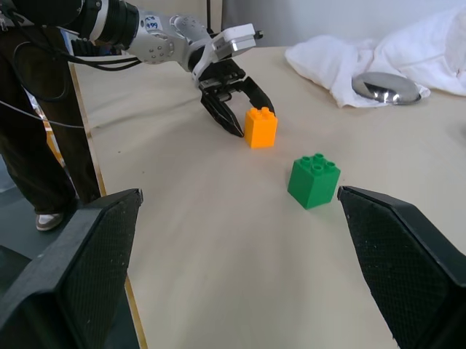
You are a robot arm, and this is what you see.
Sliding a ruler held flat across the picture from its top edge downward, which of the green cube seen at (314, 177) or the orange-yellow cube seen at (261, 121) does the ruler reach first?
A: the green cube
B: the orange-yellow cube
B
Suppose the photo is turned upside down. Does the orange-yellow cube seen at (261, 121) end up nearer the top than the green cube seen at (314, 177)?
A: yes
B: no
B
